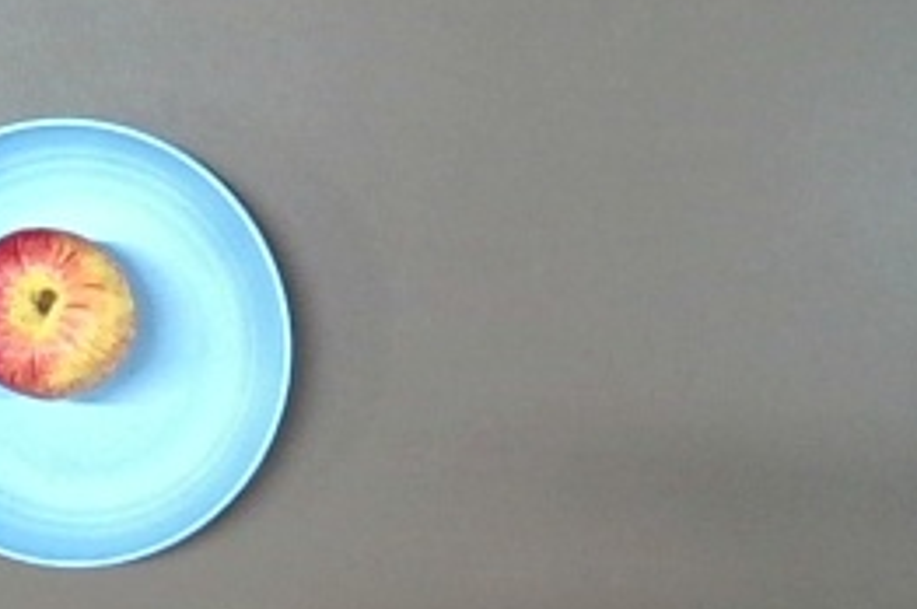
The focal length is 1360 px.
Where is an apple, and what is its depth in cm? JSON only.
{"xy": [50, 320], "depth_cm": 56.1}
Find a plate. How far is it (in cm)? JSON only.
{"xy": [113, 477], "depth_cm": 62.2}
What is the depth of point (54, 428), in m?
0.62
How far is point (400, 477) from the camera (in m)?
0.63
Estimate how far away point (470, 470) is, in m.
0.63
